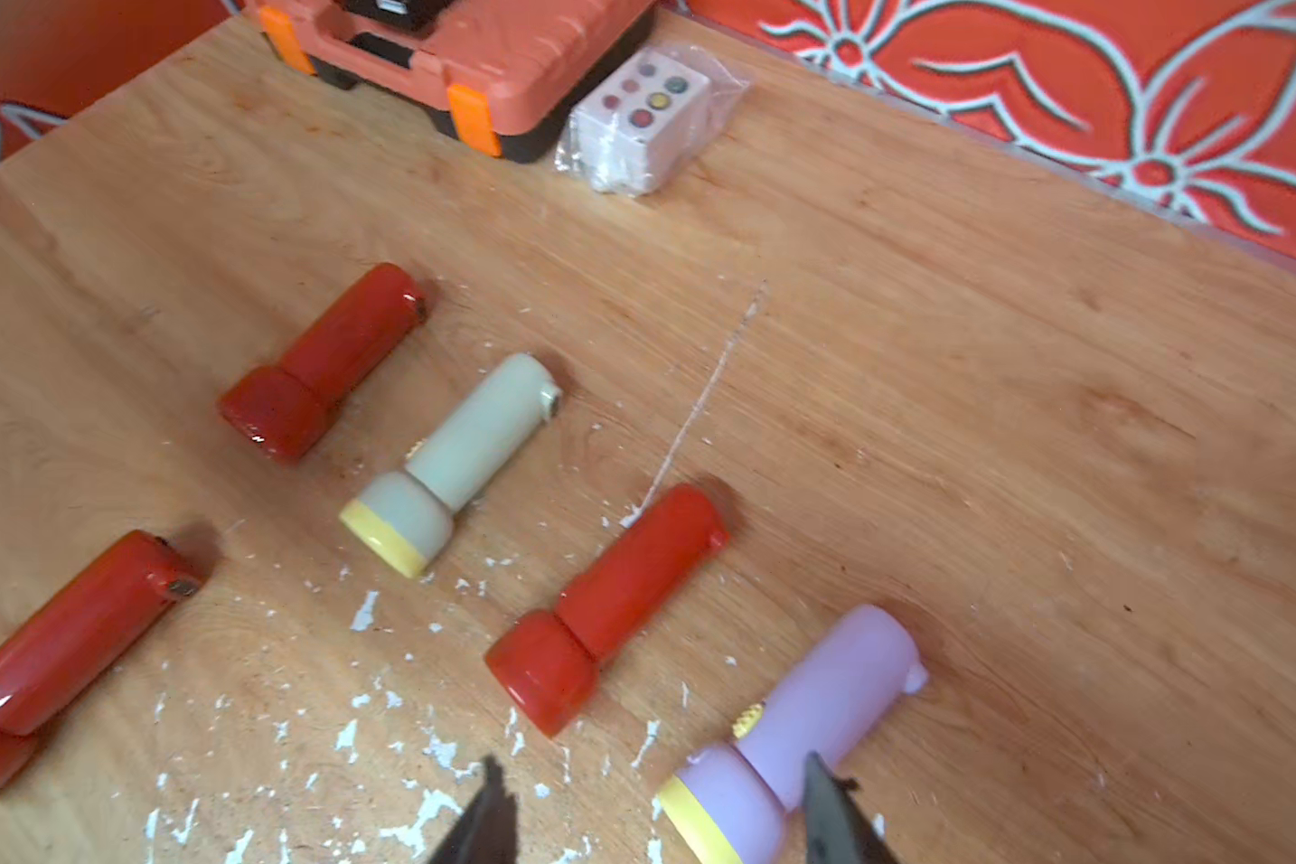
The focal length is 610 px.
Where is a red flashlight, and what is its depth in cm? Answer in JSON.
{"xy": [558, 648], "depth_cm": 25.8}
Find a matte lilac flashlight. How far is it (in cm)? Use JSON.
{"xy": [732, 794], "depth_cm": 22.9}
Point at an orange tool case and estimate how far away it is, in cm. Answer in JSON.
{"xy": [503, 53], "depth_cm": 40.9}
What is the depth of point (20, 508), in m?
0.34
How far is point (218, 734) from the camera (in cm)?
28.3
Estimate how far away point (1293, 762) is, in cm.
26.4
